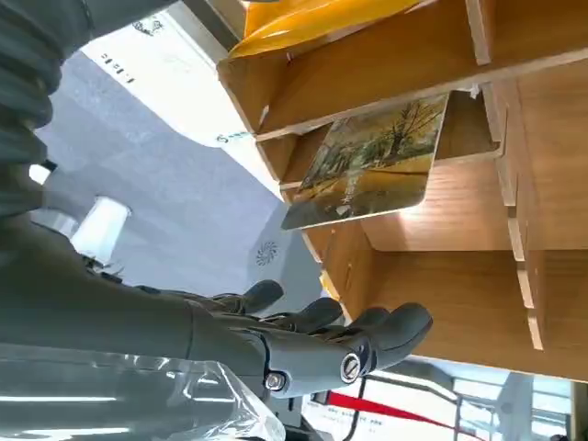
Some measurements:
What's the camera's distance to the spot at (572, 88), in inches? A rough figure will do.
roughly 6 in
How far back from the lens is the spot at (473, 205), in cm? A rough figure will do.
roughly 20 cm
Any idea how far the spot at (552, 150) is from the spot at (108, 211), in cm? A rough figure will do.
roughly 302 cm
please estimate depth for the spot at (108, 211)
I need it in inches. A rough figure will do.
roughly 112 in
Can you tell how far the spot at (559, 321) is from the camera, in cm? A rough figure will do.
roughly 18 cm
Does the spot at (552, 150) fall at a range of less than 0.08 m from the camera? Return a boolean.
false
